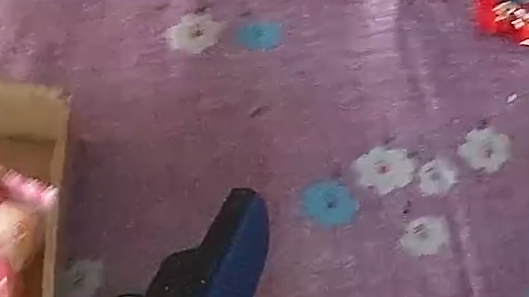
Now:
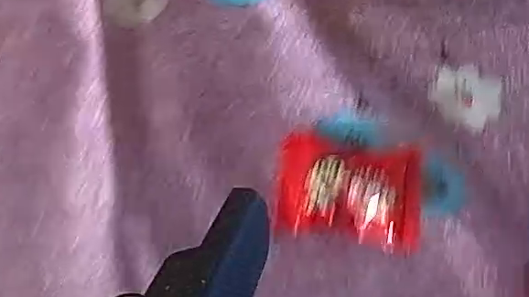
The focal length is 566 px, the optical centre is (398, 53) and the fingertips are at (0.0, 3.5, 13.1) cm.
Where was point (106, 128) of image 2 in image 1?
out of view
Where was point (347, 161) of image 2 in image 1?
[515, 4]
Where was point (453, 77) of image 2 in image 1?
out of view
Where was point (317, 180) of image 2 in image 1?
[499, 9]
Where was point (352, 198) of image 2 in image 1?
[519, 18]
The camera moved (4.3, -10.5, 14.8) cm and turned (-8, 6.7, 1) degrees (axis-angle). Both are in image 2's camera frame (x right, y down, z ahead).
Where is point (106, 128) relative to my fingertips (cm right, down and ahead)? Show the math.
In image 1: out of view, so can't triangulate
Estimated depth ~ 14.9 cm
Right of the camera ~ -8.6 cm
Down from the camera ~ 2.2 cm
From the fingertips = (right, down, depth) - fingertips = (-8.6, 2.2, 14.9) - (0.0, 3.5, 13.1) = (-8.6, -1.3, 1.8) cm
Would the fingertips close on that exact spot? no
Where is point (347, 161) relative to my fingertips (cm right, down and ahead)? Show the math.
In image 1: (515, 4)
Lens distortion: small
Corrected for the turn = (515, 4) rotated by (8, -6.7, -1) degrees = (447, -77)
Shift in y = -77 - 161 = -238 px
Pixels from centre = -77 - 53 = -130 px
Depth = (focal length * move down - pixels from centre * move ahead) / shift = (566 * (-10.5) - (-130) * 14.8) / (-238) = (-5943 - (-1924)) / (-238) = -4019 / (-238) = 16.9 cm
Right of the camera = (x - centre x) * depth / focal length = (347 - 398) * 16.9 / 566 = -1.5 cm
Down from the camera = (y - centre y) * depth / focal length = (161 - 53) * 16.9 / 566 = 3.2 cm
From the fingertips = (right, down, depth) - fingertips = (-1.5, 3.2, 16.9) - (0.0, 3.5, 13.1) = (-1.5, -0.3, 3.8) cm
Would the fingertips close on that exact spot? no
